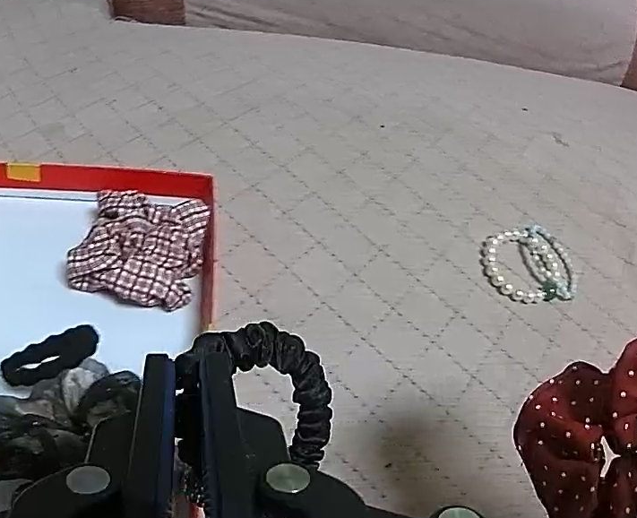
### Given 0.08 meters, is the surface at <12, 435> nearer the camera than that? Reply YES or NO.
NO

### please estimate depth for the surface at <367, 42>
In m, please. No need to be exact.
about 0.64 meters

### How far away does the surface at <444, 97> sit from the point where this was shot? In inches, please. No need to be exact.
about 22 inches

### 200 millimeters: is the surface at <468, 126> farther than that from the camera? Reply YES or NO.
YES

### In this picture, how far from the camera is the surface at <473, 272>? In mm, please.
about 391 millimeters

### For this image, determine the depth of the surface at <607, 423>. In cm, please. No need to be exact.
about 16 centimeters

